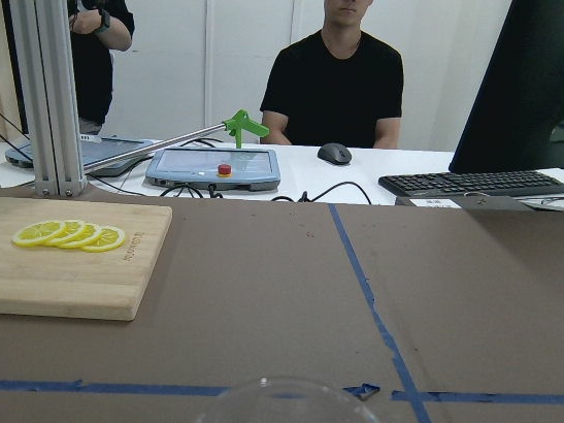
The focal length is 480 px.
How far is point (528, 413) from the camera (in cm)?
36.9
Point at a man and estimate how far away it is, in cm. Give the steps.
Location: (335, 83)
Endpoints: (273, 70), (402, 75)
Apparent size = √((402 - 273)² + (75 - 70)²) = 129 px
Physical size ≈ 44.0 cm
Distance from the camera = focal length × physical size / apparent size = 480 × 44.0 / 129 = 163.7 cm
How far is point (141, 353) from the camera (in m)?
0.409
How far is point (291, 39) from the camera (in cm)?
237.4
